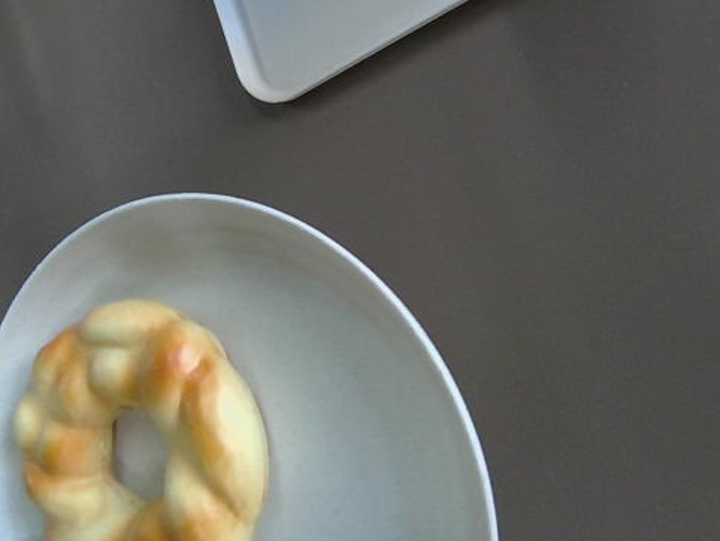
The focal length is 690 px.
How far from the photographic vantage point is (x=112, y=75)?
0.524 metres

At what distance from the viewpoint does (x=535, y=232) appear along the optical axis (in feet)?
1.269

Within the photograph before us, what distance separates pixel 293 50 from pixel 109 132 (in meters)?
0.176

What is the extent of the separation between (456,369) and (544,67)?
0.581ft

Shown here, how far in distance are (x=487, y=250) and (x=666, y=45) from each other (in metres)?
0.137

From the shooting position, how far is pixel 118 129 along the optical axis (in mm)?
524

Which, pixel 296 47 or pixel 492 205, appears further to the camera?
pixel 296 47

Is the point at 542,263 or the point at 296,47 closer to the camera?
the point at 542,263

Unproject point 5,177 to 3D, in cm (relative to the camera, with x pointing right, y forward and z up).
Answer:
(-31.1, 59.0, 8.2)

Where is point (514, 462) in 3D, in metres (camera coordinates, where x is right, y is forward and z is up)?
(0.088, 0.400, -0.109)

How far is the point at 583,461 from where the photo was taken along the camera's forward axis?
15.08 inches

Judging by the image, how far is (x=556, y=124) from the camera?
0.378 meters

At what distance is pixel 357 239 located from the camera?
436 millimetres

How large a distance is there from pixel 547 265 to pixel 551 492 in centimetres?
12.6

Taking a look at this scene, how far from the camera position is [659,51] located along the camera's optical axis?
353 millimetres

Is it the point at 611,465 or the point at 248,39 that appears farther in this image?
the point at 248,39

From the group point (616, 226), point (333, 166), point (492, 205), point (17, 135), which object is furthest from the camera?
point (17, 135)

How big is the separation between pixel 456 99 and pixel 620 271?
13.2 centimetres

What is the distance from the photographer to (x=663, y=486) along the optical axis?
1.200ft

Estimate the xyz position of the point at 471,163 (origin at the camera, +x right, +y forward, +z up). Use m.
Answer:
(0.064, 0.400, 0.061)

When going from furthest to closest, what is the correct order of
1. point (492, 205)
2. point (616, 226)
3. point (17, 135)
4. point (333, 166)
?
point (17, 135)
point (333, 166)
point (492, 205)
point (616, 226)

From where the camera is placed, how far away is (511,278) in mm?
394

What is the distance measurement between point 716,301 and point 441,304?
0.142 metres
